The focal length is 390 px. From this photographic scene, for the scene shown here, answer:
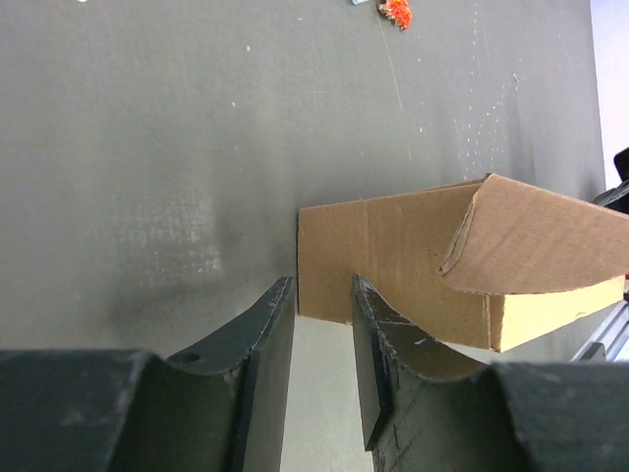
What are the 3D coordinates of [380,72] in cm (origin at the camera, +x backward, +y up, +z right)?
(-23.0, 9.9, 3.7)

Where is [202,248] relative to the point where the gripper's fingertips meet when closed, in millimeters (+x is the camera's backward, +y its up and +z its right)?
(-1, 15, -47)

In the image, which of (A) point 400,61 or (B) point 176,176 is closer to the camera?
(B) point 176,176

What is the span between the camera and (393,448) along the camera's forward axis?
68 millimetres

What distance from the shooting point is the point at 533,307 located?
131mm

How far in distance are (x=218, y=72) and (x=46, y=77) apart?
0.062m

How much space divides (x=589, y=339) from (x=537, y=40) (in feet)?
1.231

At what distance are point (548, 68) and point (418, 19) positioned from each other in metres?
0.270

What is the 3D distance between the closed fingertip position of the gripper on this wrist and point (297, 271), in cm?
3.4

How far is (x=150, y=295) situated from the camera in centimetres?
13.7

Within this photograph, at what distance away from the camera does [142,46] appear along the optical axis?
0.138 m

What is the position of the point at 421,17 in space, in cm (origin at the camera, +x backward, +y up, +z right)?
(-26.2, 15.1, 7.0)

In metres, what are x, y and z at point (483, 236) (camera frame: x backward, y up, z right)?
(-0.117, 0.000, 0.050)

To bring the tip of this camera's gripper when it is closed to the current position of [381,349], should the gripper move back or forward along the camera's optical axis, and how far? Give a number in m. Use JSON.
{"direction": "back", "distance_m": 0.068}

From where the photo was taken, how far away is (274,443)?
0.092 meters

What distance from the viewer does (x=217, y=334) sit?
8.9cm

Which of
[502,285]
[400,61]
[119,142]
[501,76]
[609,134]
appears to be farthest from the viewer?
[609,134]

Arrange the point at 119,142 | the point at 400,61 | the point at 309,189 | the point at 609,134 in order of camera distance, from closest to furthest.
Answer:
the point at 119,142, the point at 309,189, the point at 400,61, the point at 609,134

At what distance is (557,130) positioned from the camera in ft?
1.470

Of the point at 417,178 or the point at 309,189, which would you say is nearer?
the point at 309,189

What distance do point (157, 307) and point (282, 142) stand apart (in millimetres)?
90

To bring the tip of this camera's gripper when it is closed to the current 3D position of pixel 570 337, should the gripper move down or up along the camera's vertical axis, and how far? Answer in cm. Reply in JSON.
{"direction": "down", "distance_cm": 10.0}

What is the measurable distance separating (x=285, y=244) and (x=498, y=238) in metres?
0.093

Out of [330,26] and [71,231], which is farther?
[330,26]

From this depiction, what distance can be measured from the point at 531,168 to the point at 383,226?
31.4cm

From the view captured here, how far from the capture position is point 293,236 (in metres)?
0.181

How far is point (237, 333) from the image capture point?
0.089m
